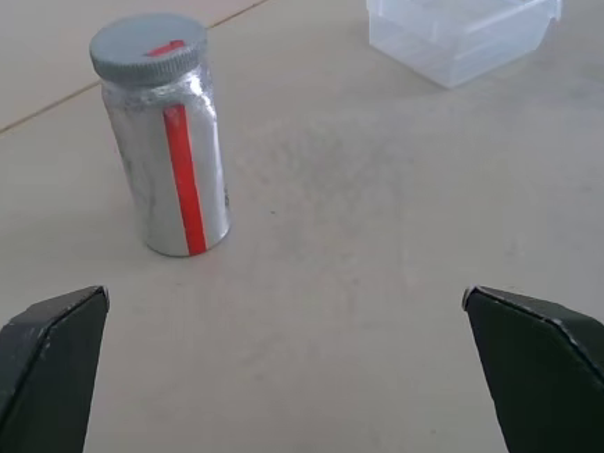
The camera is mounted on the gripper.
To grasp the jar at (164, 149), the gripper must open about 4.3 centimetres.
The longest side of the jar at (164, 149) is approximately 10.6 centimetres.
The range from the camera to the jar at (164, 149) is 22.9 centimetres.
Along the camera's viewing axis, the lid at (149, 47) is 21.2 centimetres out.
